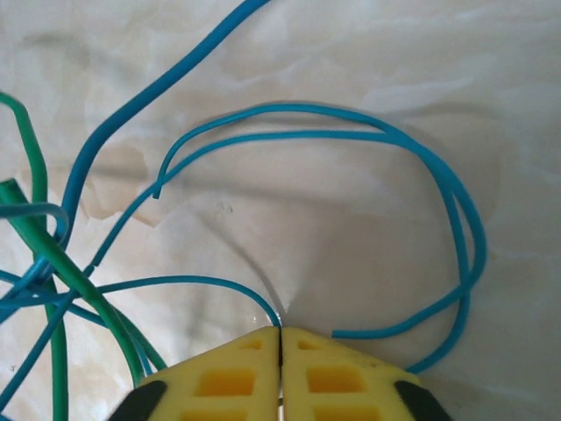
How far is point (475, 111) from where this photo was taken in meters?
0.067

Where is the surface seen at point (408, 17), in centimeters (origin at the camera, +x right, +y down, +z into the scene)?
(2.6, -4.0, 7.0)

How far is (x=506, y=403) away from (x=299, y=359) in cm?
4.4

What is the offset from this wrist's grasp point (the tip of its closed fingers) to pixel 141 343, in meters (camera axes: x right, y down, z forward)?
(-0.046, 0.007, 0.018)

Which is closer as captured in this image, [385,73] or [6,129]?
[385,73]

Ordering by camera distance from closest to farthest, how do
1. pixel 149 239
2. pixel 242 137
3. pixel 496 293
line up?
pixel 496 293 → pixel 242 137 → pixel 149 239

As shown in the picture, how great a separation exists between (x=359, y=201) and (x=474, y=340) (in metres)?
0.038

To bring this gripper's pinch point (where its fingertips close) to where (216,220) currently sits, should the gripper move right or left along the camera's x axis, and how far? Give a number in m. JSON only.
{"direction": "left", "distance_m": 0.019}

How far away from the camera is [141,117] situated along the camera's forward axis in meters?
0.108

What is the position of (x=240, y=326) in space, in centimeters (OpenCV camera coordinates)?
(-1.2, 3.3, 10.0)

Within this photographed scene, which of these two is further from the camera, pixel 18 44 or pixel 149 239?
pixel 18 44

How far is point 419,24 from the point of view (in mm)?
69

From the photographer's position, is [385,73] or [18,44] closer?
[385,73]

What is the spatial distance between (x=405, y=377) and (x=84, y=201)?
120mm

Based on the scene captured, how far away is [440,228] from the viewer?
7.2cm

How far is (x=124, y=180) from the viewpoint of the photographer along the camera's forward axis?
11.5 cm

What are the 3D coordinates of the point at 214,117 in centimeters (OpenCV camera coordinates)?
(-1.8, -2.7, 9.5)

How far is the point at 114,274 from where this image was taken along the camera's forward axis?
0.408 feet

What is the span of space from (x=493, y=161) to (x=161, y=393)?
0.075 m

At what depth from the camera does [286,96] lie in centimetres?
8.5

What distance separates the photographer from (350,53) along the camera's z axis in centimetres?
7.6

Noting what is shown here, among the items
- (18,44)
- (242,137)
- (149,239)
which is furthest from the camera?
(18,44)

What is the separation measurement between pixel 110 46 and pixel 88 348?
4.50 inches

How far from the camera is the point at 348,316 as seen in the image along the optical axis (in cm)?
8.4

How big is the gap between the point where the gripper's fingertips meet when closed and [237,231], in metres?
0.033

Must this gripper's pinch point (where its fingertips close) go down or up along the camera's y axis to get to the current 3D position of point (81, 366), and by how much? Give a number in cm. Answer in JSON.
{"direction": "down", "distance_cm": 2.8}
